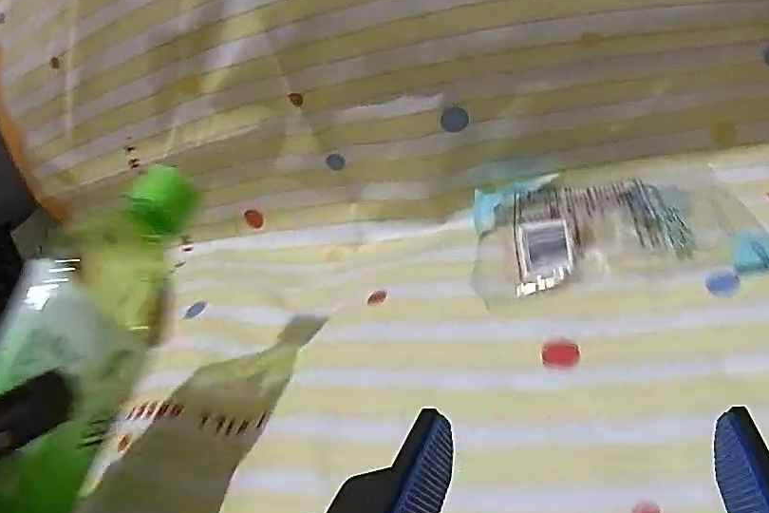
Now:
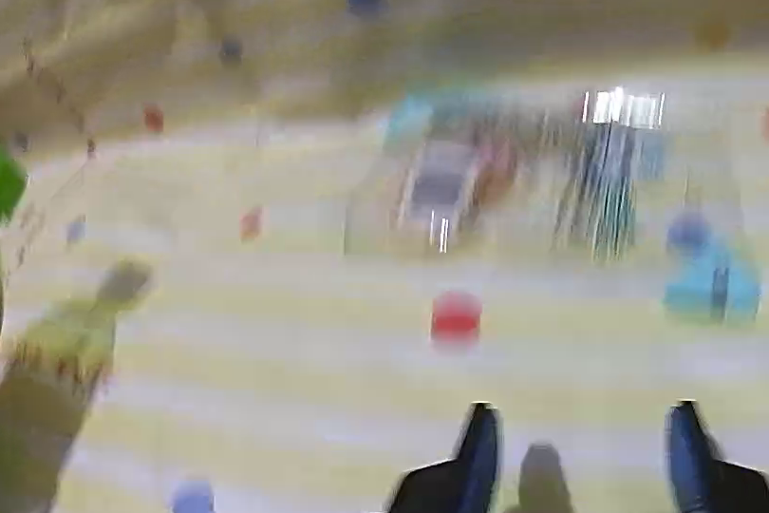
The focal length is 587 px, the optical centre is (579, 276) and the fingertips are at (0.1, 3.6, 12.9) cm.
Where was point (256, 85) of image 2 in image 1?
[355, 191]
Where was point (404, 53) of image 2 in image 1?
[486, 165]
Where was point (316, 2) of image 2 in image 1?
[414, 123]
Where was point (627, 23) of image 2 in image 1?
[658, 127]
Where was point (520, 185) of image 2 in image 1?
[593, 254]
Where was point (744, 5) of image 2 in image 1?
[747, 109]
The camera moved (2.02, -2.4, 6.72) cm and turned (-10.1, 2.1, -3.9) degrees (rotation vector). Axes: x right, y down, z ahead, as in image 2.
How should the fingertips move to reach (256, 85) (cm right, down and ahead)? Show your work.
In image 1: (355, 191)
Lens distortion: too large to triangulate
Estimated depth ≈ 25.5 cm
Right of the camera ≈ -16.4 cm
Down from the camera ≈ -9.8 cm
Offset = (right, down, depth) - fingertips = (-16.4, -9.8, 25.5) - (0.1, 3.6, 12.9) = (-16.5, -13.4, 12.6) cm
Is that point where the fingertips would close? no
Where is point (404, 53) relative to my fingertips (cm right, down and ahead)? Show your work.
In image 1: (486, 165)
Lens distortion: too large to triangulate
Estimated depth ≈ 24.3 cm
Right of the camera ≈ -7.9 cm
Down from the camera ≈ -10.1 cm
Offset = (right, down, depth) - fingertips = (-7.9, -10.1, 24.3) - (0.1, 3.6, 12.9) = (-8.0, -13.7, 11.4) cm
Is that point where the fingertips would close? no
